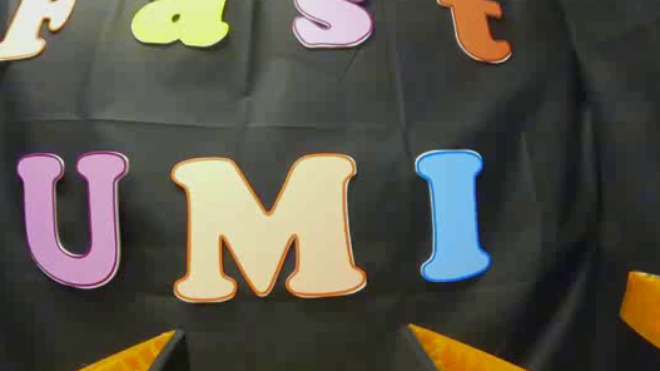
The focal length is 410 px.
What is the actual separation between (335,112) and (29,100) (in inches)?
25.10

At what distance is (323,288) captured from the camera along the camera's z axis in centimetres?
69.0

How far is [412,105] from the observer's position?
786 millimetres

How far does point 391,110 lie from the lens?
76.1 cm

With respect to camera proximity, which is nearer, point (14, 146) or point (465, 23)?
point (14, 146)

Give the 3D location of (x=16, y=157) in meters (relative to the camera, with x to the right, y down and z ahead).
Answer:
(-0.630, -0.052, 0.629)

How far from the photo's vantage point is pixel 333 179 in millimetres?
695

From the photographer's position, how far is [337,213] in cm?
69.2

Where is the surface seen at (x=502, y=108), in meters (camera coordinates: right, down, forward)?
(0.379, -0.182, 0.801)

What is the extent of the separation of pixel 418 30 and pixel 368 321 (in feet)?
2.258

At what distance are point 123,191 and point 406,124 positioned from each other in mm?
558

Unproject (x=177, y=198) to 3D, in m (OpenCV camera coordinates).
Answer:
(-0.266, 0.029, 0.665)

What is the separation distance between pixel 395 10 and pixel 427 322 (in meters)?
0.747

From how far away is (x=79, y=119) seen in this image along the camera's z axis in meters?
0.656

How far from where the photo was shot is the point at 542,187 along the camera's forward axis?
2.548ft

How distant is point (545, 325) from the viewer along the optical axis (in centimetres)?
73.2

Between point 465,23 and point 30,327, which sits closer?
point 30,327

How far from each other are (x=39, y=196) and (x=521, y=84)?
105.2 centimetres

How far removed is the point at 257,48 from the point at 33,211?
0.583 metres

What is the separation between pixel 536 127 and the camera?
31.70 inches
